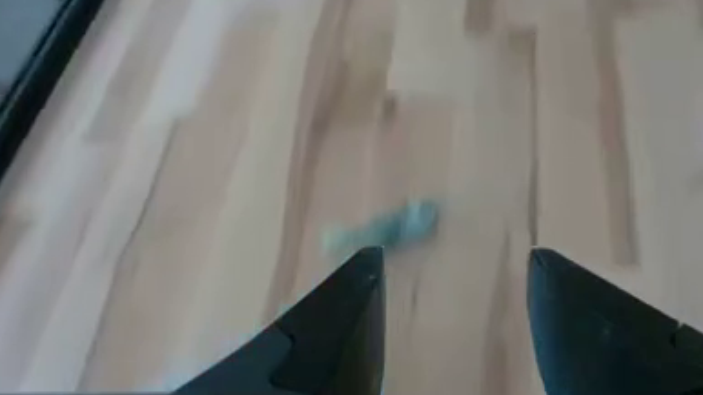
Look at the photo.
Checking the point at x=467, y=26 against the point at x=672, y=124, the one with less depth is the point at x=672, y=124.
From the lens, the point at x=645, y=384 is about 63 millimeters away.
Along the viewing axis, the point at x=121, y=195 lies beyond the point at x=581, y=168 by 99 millimeters.
The point at x=190, y=272 appears at a camera distance of 324 millimeters.
The point at x=153, y=261 has a depth from the camera of 336 millimeters.
